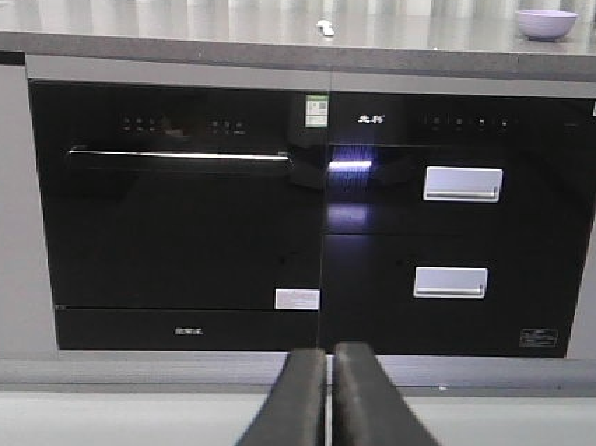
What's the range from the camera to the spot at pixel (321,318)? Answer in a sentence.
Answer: The range from the camera to the spot at pixel (321,318) is 5 feet.
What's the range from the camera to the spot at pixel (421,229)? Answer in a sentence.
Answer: The range from the camera to the spot at pixel (421,229) is 5 feet.
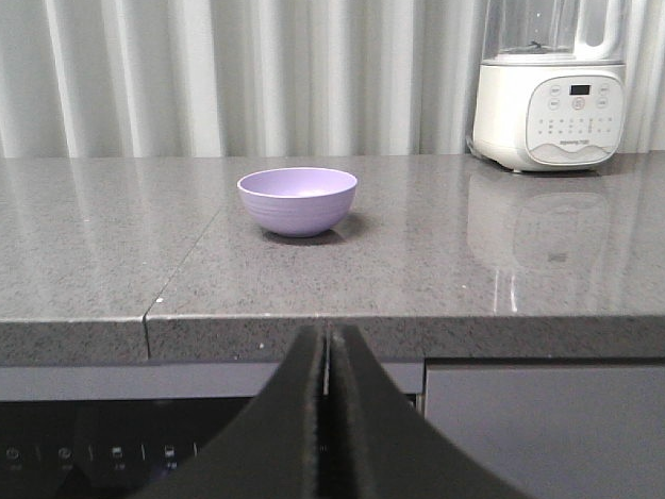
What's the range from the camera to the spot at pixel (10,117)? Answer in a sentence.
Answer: The range from the camera to the spot at pixel (10,117) is 3 feet.
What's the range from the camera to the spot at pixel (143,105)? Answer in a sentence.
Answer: The range from the camera to the spot at pixel (143,105) is 3 feet.
